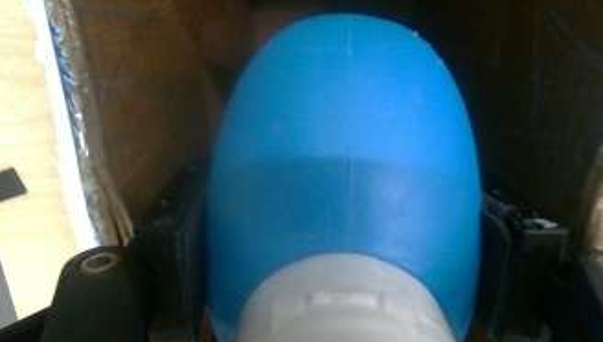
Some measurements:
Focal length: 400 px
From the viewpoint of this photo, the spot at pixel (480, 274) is 83 millimetres away.
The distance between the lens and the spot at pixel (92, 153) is 77 millimetres.
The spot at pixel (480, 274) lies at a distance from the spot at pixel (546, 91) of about 45 millimetres.
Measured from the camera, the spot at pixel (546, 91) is 93 millimetres away.
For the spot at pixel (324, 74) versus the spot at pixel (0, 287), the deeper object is the spot at pixel (0, 287).
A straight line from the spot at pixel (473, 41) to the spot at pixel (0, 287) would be 1360 millimetres long.
